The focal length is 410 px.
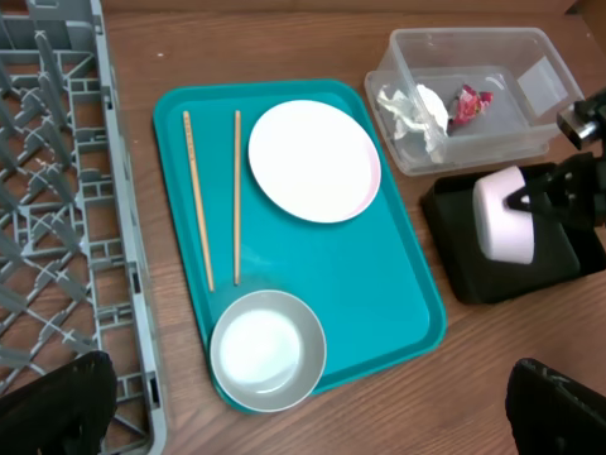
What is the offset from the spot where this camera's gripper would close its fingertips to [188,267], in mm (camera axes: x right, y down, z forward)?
(-129, 10, 366)

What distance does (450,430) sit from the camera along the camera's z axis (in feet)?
1.605

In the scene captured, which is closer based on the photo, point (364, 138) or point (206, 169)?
point (206, 169)

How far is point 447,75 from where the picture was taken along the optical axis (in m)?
0.710

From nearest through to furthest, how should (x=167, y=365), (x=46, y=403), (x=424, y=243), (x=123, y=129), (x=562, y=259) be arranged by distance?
(x=46, y=403)
(x=167, y=365)
(x=123, y=129)
(x=424, y=243)
(x=562, y=259)

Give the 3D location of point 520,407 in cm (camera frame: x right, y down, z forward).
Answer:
(4.8, 4.0, 8.9)

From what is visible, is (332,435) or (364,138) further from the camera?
(364,138)

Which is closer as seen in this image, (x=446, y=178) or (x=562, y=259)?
(x=446, y=178)

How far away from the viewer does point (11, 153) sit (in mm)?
435

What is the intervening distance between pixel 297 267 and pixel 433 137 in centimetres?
24.7

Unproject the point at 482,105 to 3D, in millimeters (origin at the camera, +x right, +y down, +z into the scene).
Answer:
(304, -206, 683)

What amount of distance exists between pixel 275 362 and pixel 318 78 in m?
0.424

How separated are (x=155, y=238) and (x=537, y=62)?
678mm

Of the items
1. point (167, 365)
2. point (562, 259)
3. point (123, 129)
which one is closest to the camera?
point (167, 365)

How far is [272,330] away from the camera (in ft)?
1.521

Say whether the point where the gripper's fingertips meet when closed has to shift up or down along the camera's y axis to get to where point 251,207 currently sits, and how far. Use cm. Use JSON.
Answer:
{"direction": "up", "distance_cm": 5.9}

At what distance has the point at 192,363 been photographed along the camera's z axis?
43.9cm

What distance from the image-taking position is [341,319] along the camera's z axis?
0.501 metres

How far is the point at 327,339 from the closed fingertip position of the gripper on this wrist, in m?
0.405

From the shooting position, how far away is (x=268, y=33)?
643 millimetres

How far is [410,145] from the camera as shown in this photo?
24.43 inches

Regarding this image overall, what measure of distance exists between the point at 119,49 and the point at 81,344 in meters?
0.395

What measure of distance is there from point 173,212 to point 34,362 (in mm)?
198

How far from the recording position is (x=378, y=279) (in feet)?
1.750

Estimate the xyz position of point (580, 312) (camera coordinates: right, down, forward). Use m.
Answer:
(0.424, 0.130, 0.612)

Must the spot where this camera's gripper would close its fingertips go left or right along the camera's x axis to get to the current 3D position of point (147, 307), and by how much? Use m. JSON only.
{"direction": "left", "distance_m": 0.139}

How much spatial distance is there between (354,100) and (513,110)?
0.321 metres
